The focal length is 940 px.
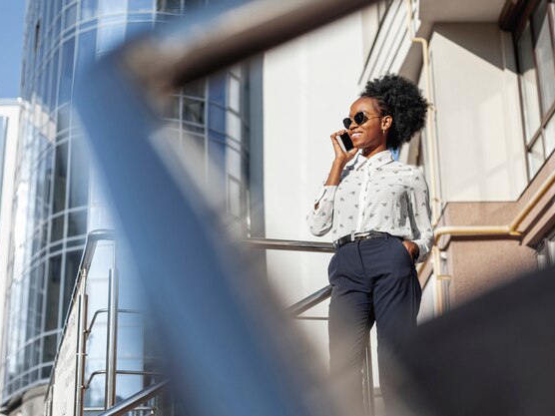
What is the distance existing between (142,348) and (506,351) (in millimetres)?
506

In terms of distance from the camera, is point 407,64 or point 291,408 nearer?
point 291,408

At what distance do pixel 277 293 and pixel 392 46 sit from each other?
405 inches

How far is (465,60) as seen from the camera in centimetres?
936

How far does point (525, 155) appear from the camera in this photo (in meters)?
8.93

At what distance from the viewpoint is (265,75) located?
1396mm

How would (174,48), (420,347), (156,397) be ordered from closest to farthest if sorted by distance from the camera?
(420,347)
(174,48)
(156,397)

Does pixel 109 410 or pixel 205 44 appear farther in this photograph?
pixel 109 410

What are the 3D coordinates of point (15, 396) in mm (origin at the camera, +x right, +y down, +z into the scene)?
(-5777, 4160, 20807)

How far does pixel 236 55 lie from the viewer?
1.09 metres

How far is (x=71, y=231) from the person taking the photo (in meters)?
20.5

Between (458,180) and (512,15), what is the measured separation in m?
1.74

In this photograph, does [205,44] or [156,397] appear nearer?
[205,44]

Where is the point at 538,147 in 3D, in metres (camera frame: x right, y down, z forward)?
(2.41, -0.56, 8.65)

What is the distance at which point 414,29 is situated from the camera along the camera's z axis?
31.9ft

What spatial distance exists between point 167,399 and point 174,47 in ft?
1.55

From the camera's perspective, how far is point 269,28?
41.6 inches

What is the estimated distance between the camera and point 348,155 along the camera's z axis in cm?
228

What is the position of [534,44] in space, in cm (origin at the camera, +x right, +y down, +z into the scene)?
(237, -151, 862)

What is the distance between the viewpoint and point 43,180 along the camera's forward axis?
21.5m

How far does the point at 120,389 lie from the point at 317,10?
1155 centimetres

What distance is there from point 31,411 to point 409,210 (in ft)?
64.9

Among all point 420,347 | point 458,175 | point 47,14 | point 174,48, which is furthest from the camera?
point 47,14
